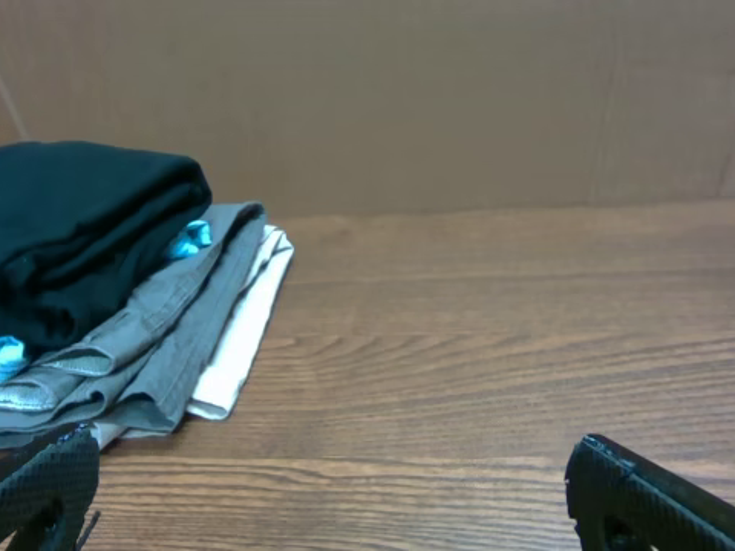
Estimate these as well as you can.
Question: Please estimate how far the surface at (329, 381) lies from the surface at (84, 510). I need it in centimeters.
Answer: roughly 27.4 centimeters

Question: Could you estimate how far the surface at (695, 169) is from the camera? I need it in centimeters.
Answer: I'd say 58.9 centimeters.

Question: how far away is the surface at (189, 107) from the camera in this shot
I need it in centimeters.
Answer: I'd say 55.4 centimeters.

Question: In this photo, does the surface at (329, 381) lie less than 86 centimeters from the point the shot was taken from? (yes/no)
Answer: yes

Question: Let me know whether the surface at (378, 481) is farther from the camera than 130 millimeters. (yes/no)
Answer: yes

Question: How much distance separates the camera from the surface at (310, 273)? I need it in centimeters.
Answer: Maybe 50.1 centimeters.

